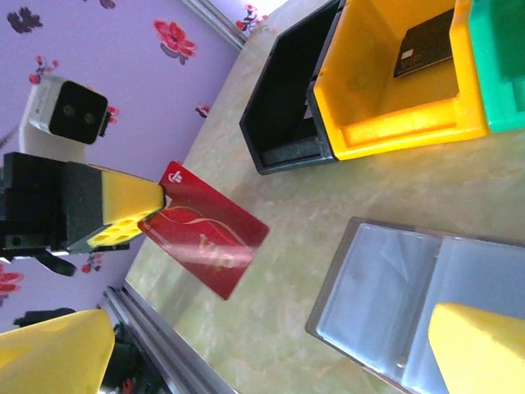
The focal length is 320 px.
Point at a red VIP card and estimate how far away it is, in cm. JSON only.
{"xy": [201, 229], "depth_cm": 20.3}
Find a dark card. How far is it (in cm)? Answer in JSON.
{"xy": [425, 44], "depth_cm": 30.2}
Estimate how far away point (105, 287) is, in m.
0.725
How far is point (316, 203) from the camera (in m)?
0.330
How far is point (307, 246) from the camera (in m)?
0.310
